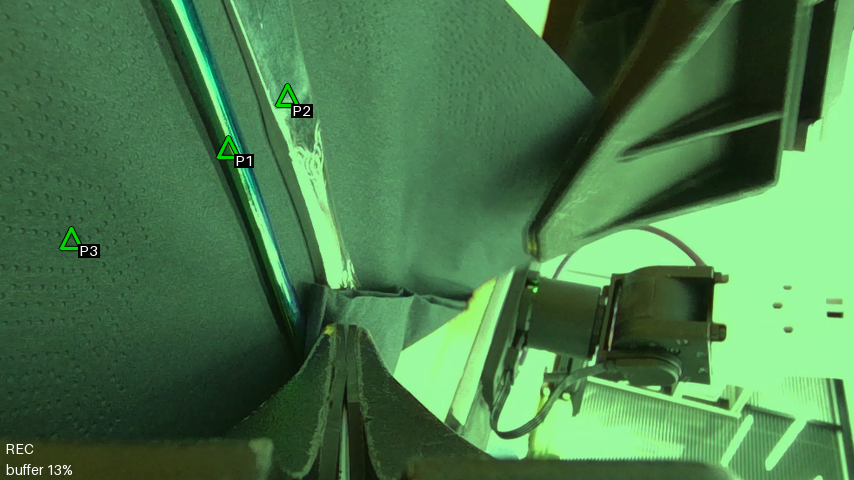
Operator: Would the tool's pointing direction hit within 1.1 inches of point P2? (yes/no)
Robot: No.
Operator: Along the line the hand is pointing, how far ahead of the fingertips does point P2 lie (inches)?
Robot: 0.7 inches.
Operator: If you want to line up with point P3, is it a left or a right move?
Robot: Left.
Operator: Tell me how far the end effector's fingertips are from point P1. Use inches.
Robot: 2.6 inches.
